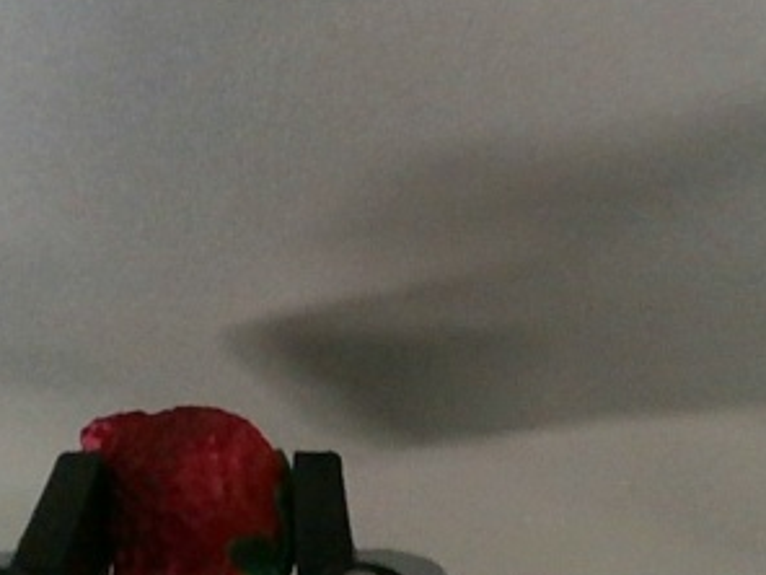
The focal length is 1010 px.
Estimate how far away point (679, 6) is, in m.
0.138
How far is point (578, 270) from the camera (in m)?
0.162
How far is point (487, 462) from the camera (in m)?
0.186
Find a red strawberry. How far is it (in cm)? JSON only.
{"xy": [203, 550], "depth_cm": 14.5}
